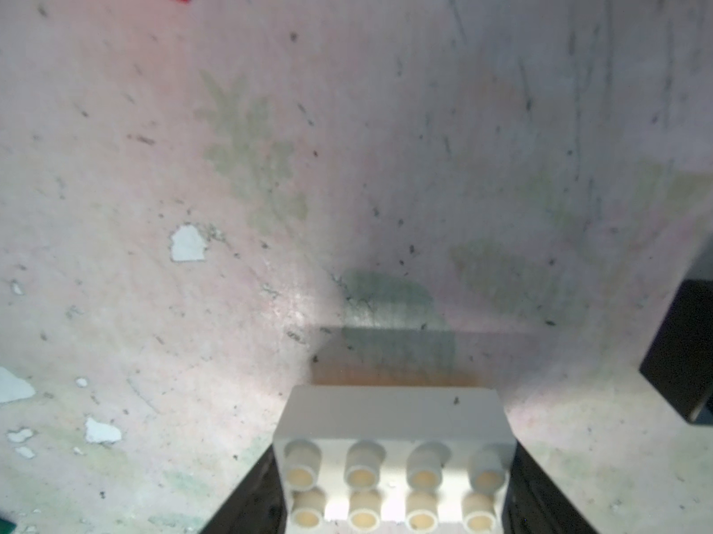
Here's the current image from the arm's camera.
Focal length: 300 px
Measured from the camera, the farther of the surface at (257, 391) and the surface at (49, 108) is the surface at (257, 391).
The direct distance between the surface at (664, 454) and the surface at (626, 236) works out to 88 mm.
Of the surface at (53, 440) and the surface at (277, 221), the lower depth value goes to the surface at (277, 221).
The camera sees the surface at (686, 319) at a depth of 73 mm.
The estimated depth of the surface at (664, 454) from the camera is 98 mm.
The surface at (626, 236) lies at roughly 72 mm from the camera.
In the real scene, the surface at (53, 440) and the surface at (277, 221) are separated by 138 mm, point to point.
